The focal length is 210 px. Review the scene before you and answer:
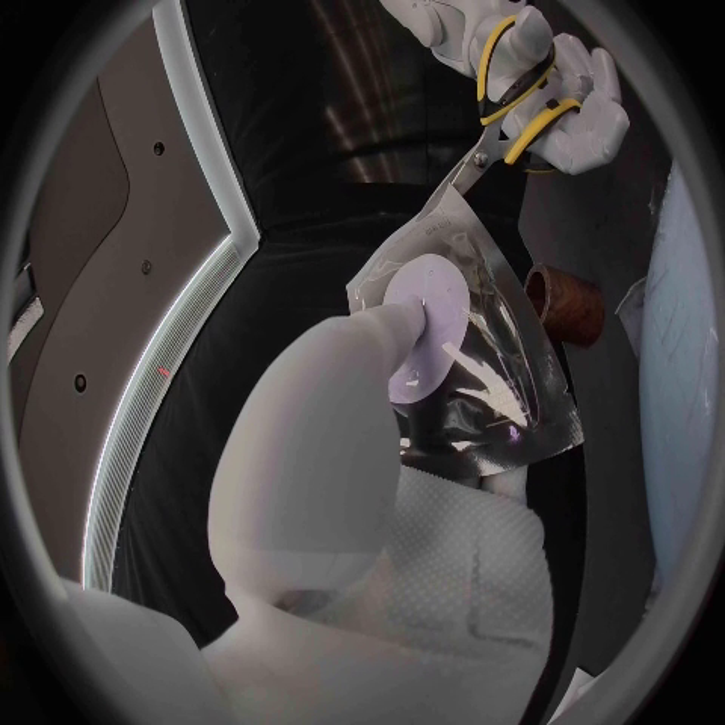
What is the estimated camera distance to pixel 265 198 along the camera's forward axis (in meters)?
1.188

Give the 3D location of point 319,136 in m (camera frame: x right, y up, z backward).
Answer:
(-0.240, 0.970, -0.830)

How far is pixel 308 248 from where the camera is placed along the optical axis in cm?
119.5

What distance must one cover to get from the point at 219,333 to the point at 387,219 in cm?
111.0

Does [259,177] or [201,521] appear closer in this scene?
[201,521]

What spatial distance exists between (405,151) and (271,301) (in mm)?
934

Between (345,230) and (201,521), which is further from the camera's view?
(345,230)

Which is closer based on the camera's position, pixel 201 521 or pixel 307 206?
pixel 201 521

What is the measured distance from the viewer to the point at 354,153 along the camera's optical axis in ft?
2.813

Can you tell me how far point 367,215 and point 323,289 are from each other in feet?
1.542

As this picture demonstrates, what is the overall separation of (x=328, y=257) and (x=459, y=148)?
0.817m

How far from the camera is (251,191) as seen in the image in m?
1.162

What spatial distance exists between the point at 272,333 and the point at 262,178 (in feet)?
3.057

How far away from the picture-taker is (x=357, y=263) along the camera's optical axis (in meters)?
0.998

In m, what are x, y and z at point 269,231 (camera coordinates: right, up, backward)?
(-0.741, 0.824, -1.389)

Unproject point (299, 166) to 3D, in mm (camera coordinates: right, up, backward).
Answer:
(-384, 937, -979)

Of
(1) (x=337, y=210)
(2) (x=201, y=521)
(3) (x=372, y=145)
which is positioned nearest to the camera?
(2) (x=201, y=521)

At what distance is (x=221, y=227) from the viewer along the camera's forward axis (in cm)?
109.8

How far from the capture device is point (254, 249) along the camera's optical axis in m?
1.405

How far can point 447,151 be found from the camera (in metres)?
0.711

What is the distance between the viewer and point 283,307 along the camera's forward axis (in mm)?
996

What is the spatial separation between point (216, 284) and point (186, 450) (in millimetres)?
919

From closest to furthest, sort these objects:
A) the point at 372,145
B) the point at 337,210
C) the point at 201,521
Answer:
the point at 201,521, the point at 372,145, the point at 337,210
